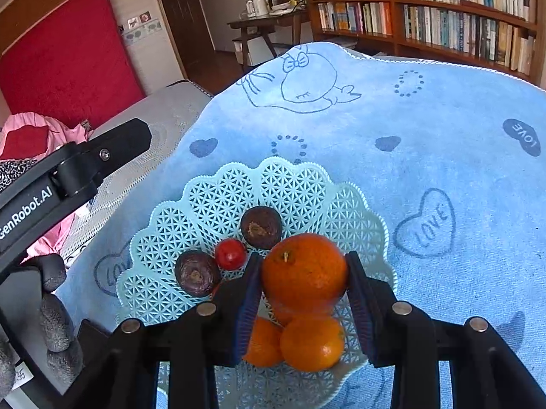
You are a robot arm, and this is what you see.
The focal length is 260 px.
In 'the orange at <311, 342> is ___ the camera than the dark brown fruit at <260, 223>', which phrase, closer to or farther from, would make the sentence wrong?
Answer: Farther from
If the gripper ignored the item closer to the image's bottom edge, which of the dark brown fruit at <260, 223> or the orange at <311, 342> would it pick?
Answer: The dark brown fruit
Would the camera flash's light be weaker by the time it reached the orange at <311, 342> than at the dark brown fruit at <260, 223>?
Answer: No
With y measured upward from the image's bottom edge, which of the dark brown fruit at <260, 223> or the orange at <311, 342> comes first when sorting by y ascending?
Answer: The orange
